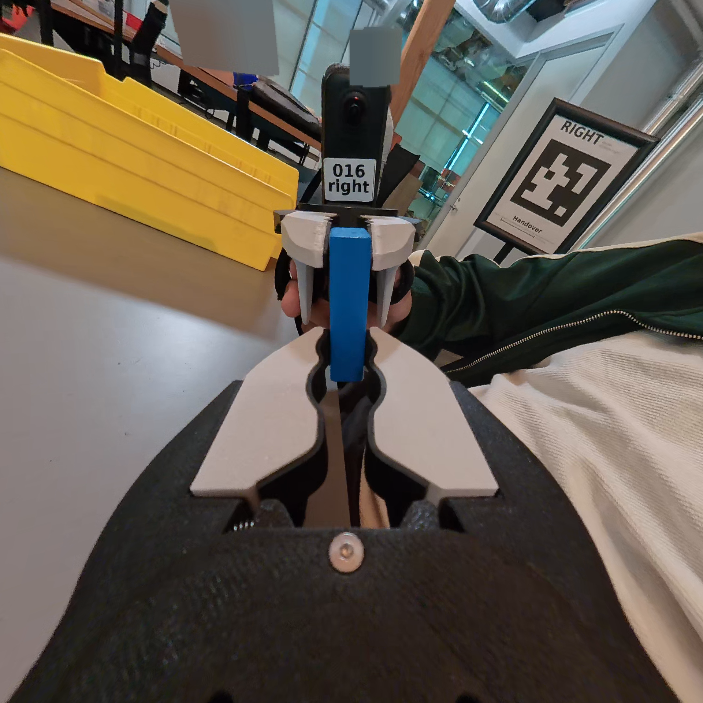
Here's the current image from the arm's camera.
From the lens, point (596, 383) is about 25 centimeters away.
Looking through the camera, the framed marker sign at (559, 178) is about 74 centimeters away.
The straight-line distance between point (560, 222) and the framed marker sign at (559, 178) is 10 centimeters.
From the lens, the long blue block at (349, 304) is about 11 centimeters away.
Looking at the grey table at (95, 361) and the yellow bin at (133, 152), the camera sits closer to the grey table.
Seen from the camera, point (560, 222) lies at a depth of 76 centimeters.
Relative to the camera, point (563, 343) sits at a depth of 32 centimeters.
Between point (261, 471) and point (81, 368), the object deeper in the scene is point (81, 368).
